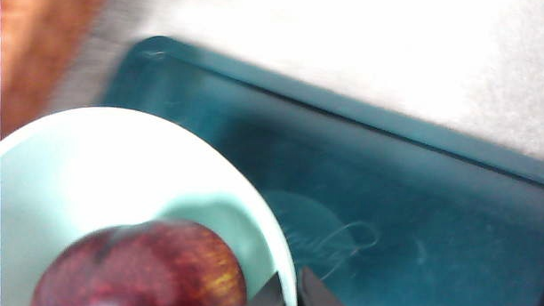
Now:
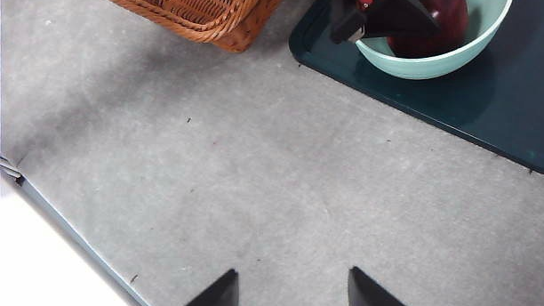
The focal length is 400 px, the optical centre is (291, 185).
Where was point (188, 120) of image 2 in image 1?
out of view
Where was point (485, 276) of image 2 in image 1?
out of view
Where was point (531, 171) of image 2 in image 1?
out of view
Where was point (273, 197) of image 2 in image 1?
out of view
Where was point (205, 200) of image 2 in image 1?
out of view
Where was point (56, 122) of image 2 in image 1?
out of view
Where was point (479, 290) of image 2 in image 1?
out of view
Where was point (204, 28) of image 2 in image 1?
out of view
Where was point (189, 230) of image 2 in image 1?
out of view
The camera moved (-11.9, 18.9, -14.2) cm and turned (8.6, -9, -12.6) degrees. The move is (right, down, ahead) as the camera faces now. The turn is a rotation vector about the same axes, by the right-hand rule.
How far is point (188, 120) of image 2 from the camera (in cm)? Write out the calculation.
In image 1: out of view, so can't triangulate
Depth by eye ~ 40.0 cm
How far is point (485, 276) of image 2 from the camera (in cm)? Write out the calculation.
In image 1: out of view, so can't triangulate
Depth by eye ~ 27.1 cm
